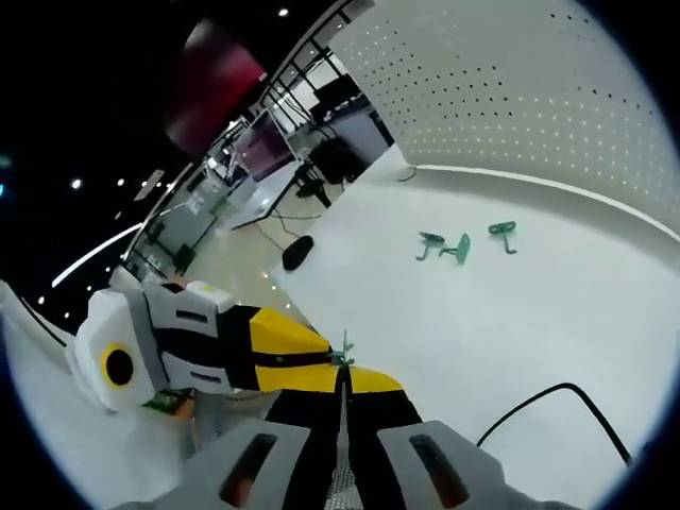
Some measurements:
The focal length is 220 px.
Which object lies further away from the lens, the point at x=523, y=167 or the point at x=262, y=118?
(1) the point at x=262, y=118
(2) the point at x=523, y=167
(1)
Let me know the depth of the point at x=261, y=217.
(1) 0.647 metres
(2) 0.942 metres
(1)
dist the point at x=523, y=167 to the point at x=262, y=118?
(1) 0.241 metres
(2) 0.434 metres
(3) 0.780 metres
(3)
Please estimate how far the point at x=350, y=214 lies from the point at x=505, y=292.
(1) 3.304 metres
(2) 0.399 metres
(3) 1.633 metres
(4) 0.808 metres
(2)
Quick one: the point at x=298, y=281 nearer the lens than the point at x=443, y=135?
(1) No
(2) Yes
(1)
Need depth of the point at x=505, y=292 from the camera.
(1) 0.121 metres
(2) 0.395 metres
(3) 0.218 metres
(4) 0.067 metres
(3)
